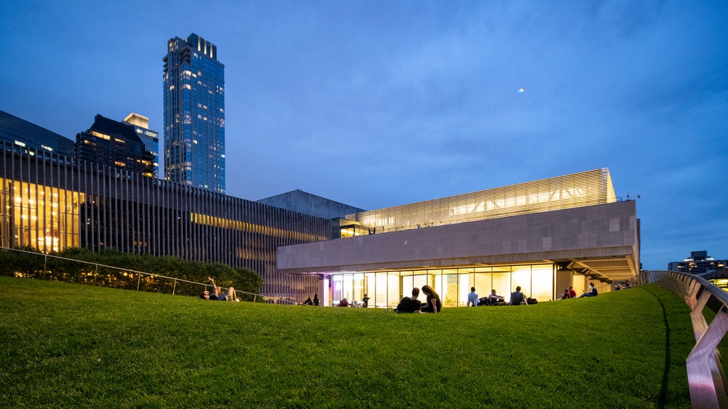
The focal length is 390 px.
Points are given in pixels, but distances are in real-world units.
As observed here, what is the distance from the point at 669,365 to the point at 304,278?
60.0 m

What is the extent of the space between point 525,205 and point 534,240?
6.01 meters

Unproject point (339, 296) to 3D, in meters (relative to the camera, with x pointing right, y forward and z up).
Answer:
(-2.54, 40.09, -9.54)

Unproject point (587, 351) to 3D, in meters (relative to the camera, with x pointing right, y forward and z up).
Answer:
(4.01, 6.93, -2.63)

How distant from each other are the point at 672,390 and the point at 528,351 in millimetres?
2117

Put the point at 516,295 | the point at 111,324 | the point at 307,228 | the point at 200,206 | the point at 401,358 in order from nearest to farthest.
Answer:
the point at 401,358, the point at 111,324, the point at 516,295, the point at 200,206, the point at 307,228

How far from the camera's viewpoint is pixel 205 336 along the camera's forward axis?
23.5 ft

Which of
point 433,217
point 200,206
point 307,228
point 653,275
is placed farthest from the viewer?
point 307,228

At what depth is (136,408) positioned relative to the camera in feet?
14.7

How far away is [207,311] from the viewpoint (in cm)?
987

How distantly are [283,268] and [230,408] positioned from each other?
39.8 metres

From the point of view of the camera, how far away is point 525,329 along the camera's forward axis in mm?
8617

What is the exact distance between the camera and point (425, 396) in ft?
16.6

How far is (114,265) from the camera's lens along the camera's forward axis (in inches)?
947

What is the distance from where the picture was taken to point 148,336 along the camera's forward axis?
6902 mm

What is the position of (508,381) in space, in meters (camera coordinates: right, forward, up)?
(2.07, 5.52, -2.53)

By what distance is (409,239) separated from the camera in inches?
1284

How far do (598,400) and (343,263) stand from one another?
32436 millimetres

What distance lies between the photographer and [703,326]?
3848mm

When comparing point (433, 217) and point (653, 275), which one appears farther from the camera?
point (433, 217)

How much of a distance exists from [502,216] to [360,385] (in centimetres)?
2812

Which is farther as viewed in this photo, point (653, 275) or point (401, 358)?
point (653, 275)

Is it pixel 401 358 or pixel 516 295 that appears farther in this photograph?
pixel 516 295
